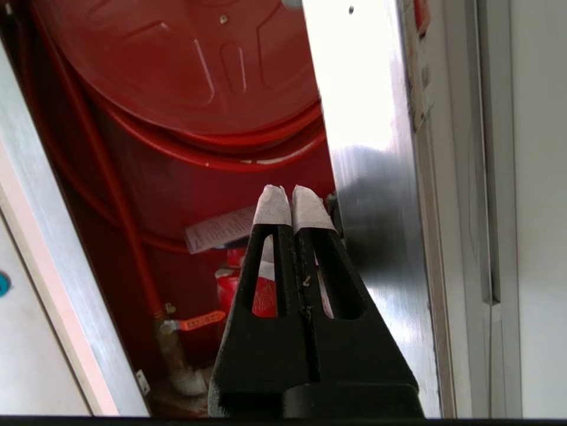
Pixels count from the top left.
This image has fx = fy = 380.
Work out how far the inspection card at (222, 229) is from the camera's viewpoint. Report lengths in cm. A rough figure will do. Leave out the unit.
59
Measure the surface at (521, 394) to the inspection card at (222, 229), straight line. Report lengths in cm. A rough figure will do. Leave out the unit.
69
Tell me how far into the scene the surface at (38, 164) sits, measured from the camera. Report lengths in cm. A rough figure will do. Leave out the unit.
42
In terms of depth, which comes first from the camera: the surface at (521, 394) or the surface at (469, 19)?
surface at (469, 19)
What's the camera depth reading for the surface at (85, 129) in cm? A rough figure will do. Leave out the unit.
51
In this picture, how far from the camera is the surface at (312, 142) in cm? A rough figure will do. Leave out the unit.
56
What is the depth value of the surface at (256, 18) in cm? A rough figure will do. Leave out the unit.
47
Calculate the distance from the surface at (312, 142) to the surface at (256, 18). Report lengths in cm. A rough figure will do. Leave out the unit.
18
